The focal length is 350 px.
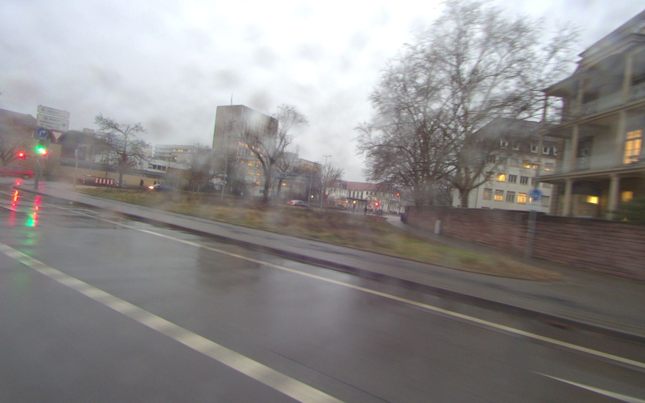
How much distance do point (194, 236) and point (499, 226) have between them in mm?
16820

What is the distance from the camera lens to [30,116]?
22907 millimetres

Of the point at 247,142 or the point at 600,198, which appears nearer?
the point at 600,198

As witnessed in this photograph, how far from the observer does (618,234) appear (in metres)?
13.9

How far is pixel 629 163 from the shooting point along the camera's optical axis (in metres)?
23.5

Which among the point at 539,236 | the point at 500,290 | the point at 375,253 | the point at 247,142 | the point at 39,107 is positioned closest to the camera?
the point at 500,290

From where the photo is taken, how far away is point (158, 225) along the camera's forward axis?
13957mm

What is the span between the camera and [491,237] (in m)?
21.0

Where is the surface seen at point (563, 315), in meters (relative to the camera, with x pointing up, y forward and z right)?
(-2.20, 6.91, 4.81)

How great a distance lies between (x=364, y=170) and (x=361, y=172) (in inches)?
25.3

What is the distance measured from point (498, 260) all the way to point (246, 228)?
996 cm

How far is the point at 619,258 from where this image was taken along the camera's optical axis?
13.8 meters

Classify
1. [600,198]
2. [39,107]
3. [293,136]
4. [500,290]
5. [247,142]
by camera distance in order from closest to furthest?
1. [500,290]
2. [39,107]
3. [600,198]
4. [247,142]
5. [293,136]

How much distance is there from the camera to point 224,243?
1193 cm

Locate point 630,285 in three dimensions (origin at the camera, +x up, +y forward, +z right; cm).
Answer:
(-281, 1205, 1076)

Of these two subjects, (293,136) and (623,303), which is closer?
(623,303)

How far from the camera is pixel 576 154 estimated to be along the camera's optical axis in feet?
94.2

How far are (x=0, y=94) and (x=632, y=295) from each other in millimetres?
32206

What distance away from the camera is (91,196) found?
82.5 feet

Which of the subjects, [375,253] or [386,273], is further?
[375,253]

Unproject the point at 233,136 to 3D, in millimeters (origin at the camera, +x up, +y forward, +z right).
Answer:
(6455, 36786, -9163)

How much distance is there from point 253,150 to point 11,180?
19627mm

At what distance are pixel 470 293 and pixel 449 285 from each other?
65cm
